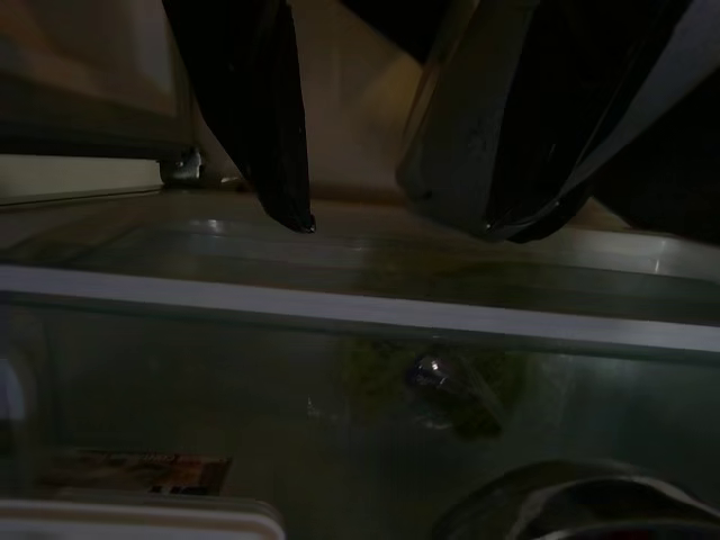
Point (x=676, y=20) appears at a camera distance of 5 cm.
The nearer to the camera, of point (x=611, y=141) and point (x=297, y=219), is point (x=611, y=141).
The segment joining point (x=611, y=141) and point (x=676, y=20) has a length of 2 cm.
